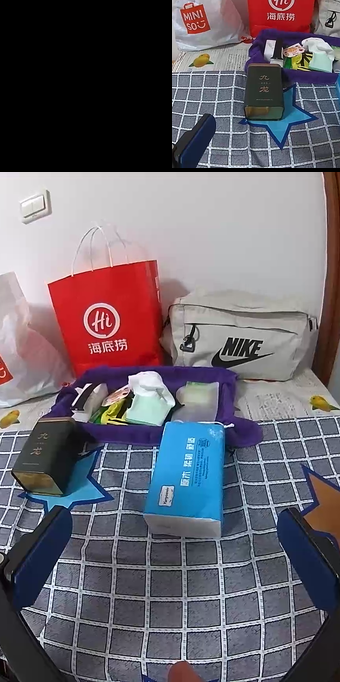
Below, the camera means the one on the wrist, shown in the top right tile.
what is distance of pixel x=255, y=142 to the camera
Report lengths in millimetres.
About 294 mm
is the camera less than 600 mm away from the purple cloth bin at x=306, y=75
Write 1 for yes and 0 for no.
1
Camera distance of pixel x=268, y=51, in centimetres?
About 43.2 cm
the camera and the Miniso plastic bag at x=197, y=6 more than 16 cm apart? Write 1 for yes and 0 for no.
1
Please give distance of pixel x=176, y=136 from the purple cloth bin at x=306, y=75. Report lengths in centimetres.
About 35.8 cm
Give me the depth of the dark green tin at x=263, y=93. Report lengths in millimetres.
About 301 mm
